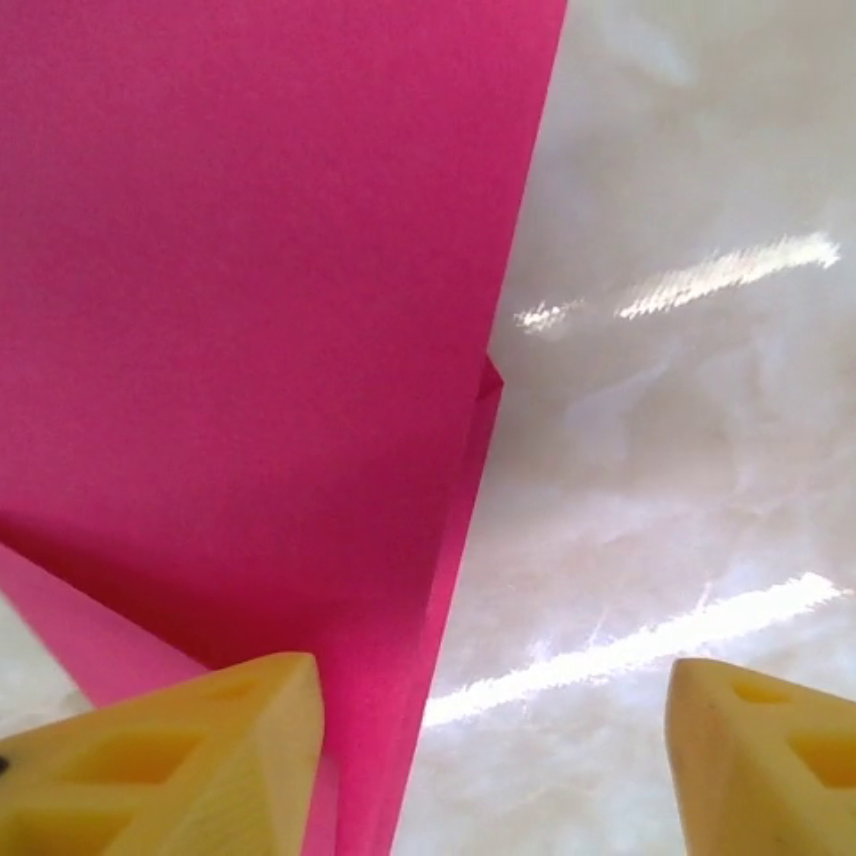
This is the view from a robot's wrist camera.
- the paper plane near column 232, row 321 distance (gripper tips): 75 millimeters
